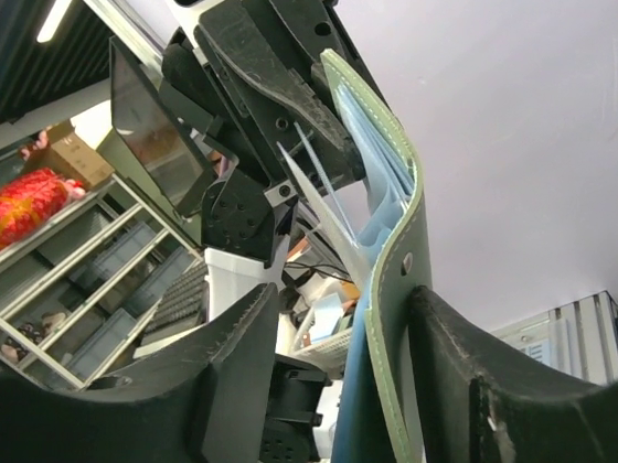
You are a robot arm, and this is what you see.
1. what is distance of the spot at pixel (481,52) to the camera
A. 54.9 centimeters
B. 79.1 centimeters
A. 54.9 centimeters
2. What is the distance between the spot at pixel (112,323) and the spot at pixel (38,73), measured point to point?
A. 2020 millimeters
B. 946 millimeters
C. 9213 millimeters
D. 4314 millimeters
A. 2020 millimeters
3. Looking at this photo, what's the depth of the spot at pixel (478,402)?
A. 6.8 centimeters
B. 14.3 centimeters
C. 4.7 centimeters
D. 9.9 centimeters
A. 6.8 centimeters
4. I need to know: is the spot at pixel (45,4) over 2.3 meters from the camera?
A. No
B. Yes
B. Yes
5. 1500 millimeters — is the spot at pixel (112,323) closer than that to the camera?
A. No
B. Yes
A. No
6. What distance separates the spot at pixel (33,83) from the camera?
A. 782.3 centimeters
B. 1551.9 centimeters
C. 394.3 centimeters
C. 394.3 centimeters
